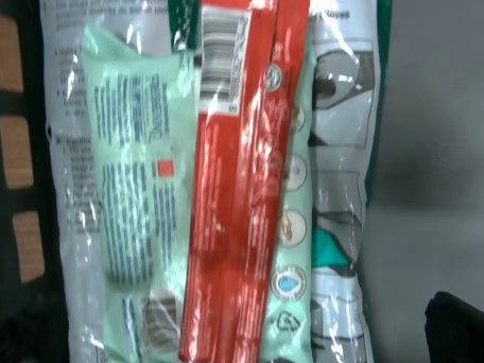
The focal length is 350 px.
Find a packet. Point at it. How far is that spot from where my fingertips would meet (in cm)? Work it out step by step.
Where the fingertips would meet: at (243, 313), depth ≈ 9.5 cm
Packet: at (252, 64), depth ≈ 10.1 cm
Ahead = object depth − fingertip depth = 10.1 − 9.5 = 0.6 cm
Right of the fingertips ≈ 0.2 cm
Down from the fingertips ≈ -7.1 cm
Total distance = √(ahead² + right² + down²) = √(0.6² + 0.2² + (-7.1)²) = 7.1 cm
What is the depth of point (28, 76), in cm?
12.8
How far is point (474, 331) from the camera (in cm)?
7.0
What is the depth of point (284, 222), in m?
0.113
